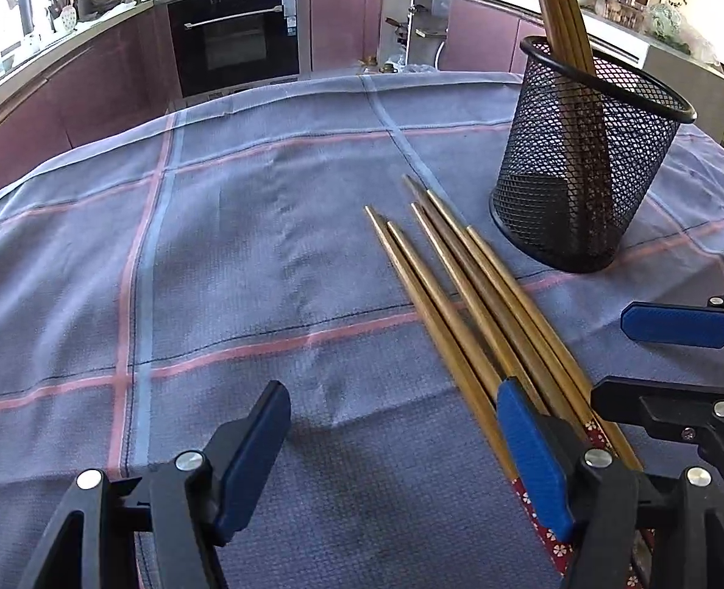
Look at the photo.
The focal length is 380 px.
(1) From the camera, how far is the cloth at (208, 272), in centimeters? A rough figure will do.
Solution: 17 centimeters
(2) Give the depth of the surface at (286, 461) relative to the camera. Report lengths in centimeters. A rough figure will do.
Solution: 12 centimeters
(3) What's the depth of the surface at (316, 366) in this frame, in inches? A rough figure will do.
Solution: 5 inches
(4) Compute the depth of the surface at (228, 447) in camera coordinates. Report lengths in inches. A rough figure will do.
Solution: 3 inches
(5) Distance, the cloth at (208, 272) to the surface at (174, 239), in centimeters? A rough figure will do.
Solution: 4 centimeters
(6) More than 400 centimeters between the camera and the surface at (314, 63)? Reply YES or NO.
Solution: NO
